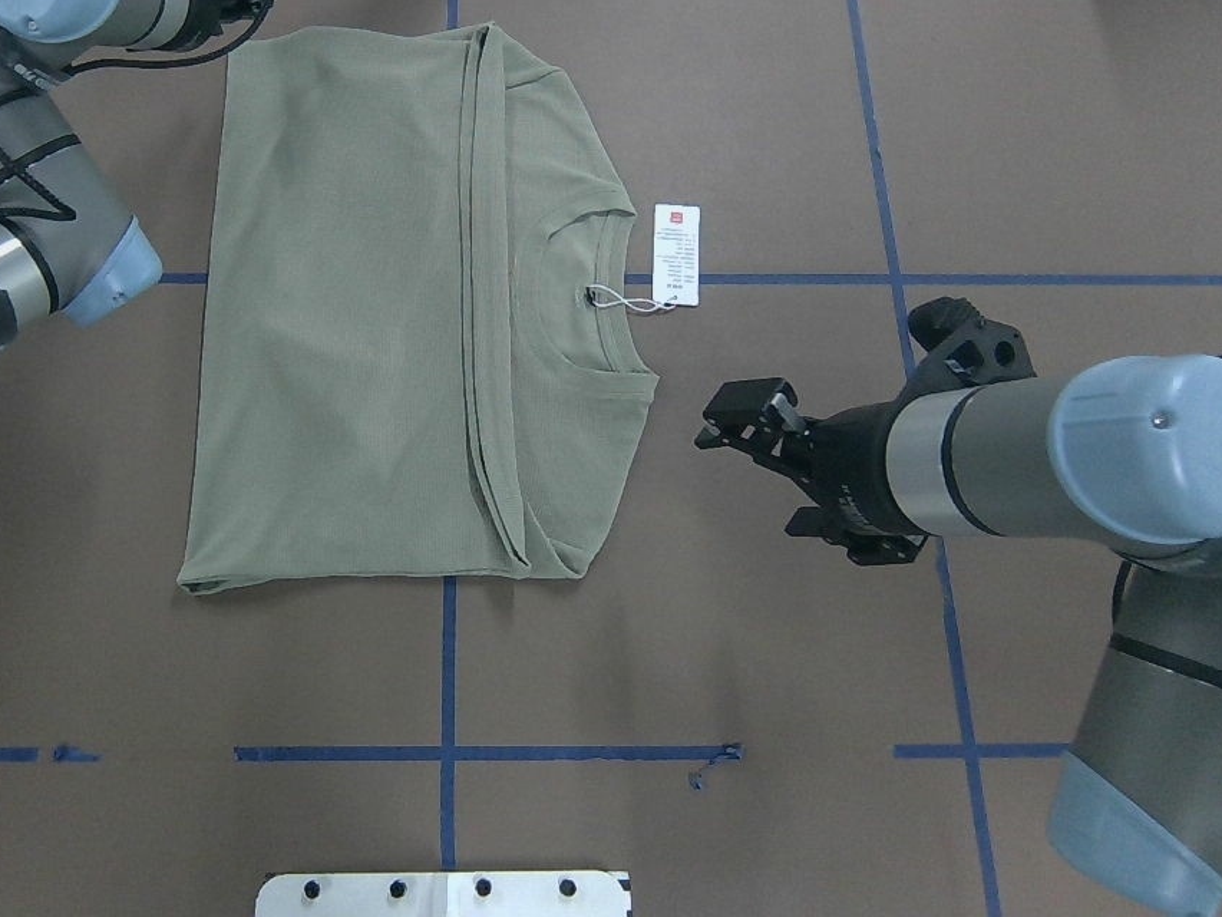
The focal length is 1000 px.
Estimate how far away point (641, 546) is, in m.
0.818
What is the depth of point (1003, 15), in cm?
101.3
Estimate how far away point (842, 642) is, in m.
0.789
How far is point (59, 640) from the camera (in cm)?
78.5
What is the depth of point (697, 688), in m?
0.779
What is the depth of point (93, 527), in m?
0.818
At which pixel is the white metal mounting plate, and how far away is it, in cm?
(527, 893), 70.8 cm
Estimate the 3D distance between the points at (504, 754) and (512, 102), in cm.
58.8
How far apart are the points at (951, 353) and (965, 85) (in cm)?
54.9
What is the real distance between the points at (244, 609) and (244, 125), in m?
0.449
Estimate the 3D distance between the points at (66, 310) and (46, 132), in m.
0.116
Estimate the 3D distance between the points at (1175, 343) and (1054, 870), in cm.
46.4
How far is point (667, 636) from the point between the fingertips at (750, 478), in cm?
16.6
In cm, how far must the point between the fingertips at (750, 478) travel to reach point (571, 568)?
17.2
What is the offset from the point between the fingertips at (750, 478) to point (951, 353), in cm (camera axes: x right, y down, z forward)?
7.5, -8.0, -13.6
